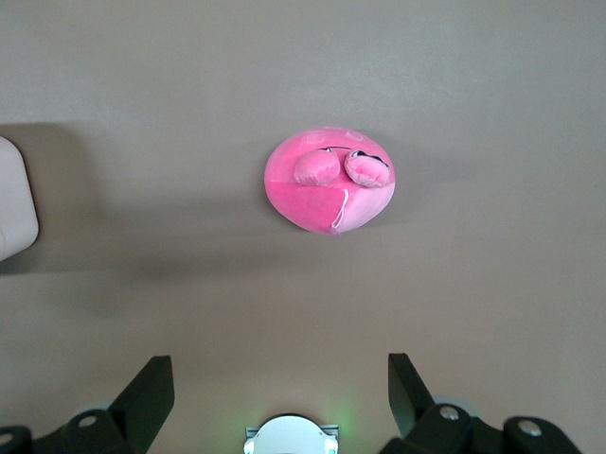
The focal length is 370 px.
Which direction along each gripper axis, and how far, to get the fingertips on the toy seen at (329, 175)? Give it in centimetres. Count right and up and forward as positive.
[+4.0, +9.0, +26.5]

